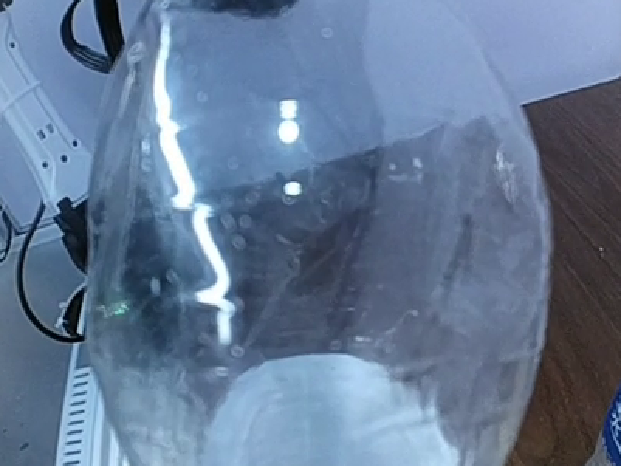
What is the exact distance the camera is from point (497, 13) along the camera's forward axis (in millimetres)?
629

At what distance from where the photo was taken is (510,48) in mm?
666

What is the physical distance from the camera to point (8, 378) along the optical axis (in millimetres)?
499

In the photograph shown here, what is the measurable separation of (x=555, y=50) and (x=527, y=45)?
0.172ft

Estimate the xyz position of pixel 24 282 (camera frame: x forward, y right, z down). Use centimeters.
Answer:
(61.8, -37.4, 7.0)

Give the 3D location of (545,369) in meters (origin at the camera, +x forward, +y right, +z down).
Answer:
(0.380, 0.185, 0.110)

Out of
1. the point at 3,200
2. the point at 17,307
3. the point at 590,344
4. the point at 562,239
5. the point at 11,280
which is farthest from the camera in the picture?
the point at 3,200

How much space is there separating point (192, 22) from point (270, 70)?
0.011m

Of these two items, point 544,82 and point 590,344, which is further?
point 544,82

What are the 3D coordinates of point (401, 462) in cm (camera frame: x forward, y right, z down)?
(5.6, 1.0, 2.6)

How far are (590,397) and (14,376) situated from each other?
0.554 m

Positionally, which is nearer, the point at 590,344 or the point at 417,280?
the point at 417,280

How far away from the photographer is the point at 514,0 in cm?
62.2

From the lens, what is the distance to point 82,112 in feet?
2.085

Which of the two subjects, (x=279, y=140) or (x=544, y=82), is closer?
(x=279, y=140)

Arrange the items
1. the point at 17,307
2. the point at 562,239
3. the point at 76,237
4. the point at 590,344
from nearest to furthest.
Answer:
the point at 590,344
the point at 76,237
the point at 562,239
the point at 17,307

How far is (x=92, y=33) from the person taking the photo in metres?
0.570

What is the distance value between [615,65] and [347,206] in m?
0.859

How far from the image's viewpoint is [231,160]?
0.054 m

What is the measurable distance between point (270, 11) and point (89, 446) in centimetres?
46.7

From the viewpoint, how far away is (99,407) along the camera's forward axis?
45.0cm

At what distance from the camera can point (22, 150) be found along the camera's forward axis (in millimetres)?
412
